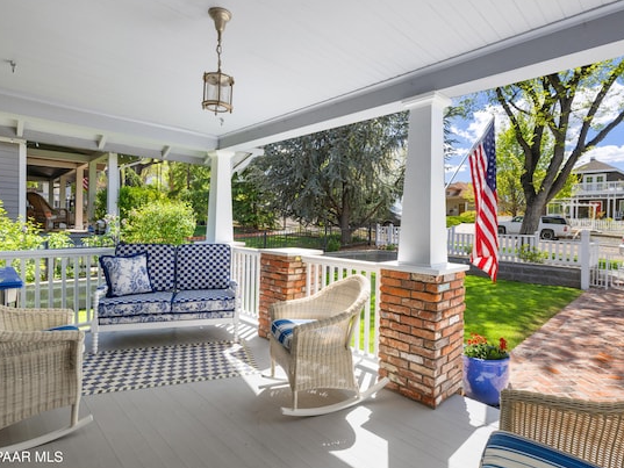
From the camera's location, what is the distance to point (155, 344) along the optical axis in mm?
4110

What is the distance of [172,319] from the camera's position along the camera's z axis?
155 inches

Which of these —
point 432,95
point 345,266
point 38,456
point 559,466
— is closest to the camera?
point 559,466

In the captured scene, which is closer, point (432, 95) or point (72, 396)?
point (72, 396)

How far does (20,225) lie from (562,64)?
24.3ft

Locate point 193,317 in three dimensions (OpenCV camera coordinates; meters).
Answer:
(-1.26, 0.89, 4.01)

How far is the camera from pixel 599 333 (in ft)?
15.8

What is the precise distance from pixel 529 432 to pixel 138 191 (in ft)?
32.7

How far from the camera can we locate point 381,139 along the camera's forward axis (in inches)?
485

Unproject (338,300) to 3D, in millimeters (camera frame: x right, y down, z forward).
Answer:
(235, 580, 3273)

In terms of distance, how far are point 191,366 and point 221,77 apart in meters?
2.54

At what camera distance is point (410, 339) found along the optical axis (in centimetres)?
289

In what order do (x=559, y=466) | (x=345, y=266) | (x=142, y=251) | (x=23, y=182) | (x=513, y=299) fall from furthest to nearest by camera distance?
(x=23, y=182), (x=513, y=299), (x=142, y=251), (x=345, y=266), (x=559, y=466)

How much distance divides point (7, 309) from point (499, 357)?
3.70 m

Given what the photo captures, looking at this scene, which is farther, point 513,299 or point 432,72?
point 513,299

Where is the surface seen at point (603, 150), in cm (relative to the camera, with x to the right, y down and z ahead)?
(3736, -1071, 4705)

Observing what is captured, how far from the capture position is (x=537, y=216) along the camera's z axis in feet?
33.2

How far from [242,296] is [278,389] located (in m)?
2.34

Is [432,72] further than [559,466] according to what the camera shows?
Yes

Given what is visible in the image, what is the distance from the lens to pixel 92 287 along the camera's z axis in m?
6.05

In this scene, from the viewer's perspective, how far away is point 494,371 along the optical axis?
9.70ft

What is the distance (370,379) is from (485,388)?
3.04 feet

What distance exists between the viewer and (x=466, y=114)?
11.7 meters
